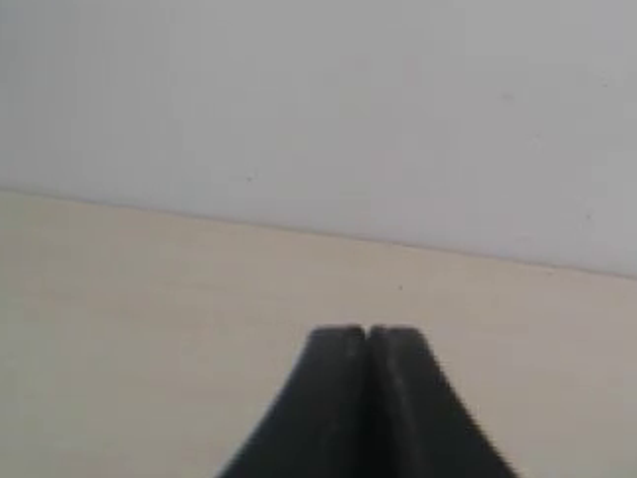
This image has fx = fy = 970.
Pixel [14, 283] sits 608 millimeters from the camera.
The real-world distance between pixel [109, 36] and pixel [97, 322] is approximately 208 millimeters.
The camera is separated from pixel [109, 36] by 668 millimeters.
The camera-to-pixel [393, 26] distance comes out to 652 millimeters.
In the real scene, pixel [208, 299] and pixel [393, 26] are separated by 220 millimeters, point to point.
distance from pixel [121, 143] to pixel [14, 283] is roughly 144 millimeters
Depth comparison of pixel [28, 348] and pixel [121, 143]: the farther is pixel [121, 143].
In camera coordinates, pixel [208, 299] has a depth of 621 millimeters.
